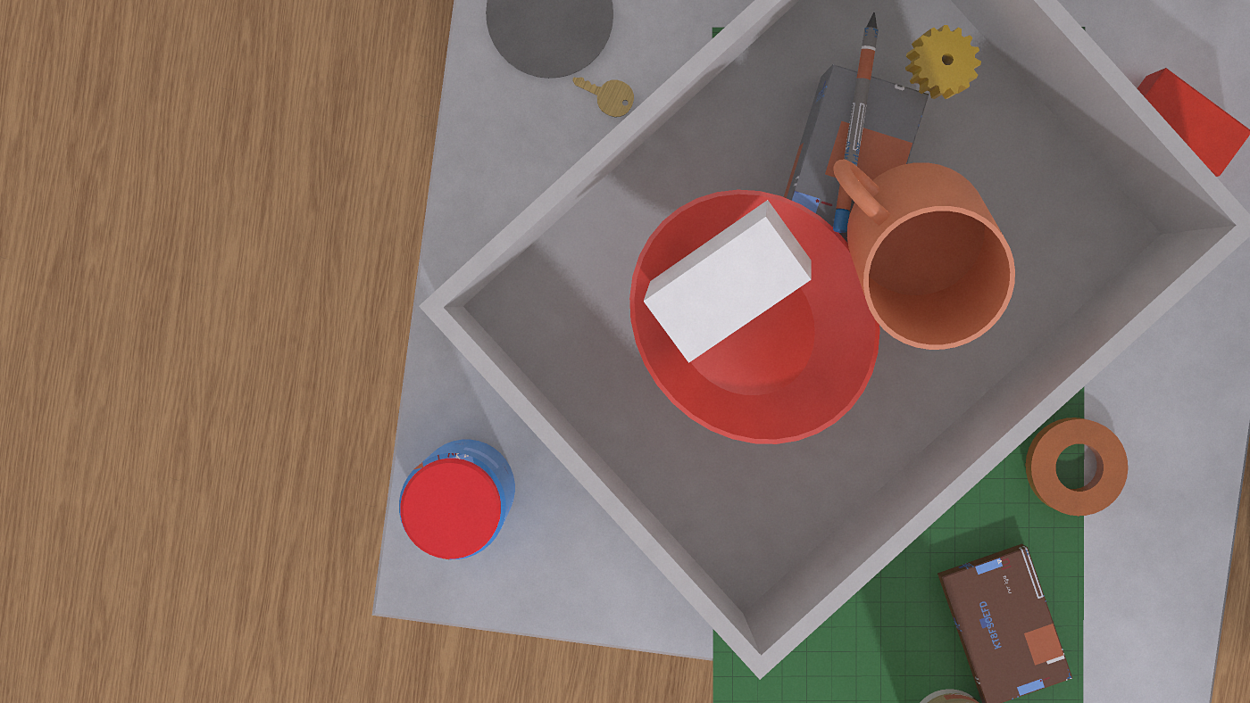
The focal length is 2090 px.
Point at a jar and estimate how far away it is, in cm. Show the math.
Pixel: (457, 500)
Edges: (409, 474), (503, 522)
Span in the image = √((503 - 409)² + (522 - 474)²) = 106 px
Actual span ≈ 6.3 cm
Depth = focal length × actual span / span in the image = 2090 × 6.3 / 106 = 124.2 cm
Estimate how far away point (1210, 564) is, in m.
1.409
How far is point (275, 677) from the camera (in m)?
2.030
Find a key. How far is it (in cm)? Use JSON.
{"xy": [610, 95], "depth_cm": 139.4}
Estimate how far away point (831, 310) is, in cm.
131.6
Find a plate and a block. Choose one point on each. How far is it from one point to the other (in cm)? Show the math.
Plate: at (775, 351), depth ≈ 130.3 cm
Block: at (728, 281), depth ≈ 121.8 cm
Offset across the image ≈ 5.3 cm
Depth offset = 130.3 - 121.8 = 8.5 cm
Total distance = √(offset across the image² + depth offset²) = √(5.3² + 8.5²) = 10.0 cm
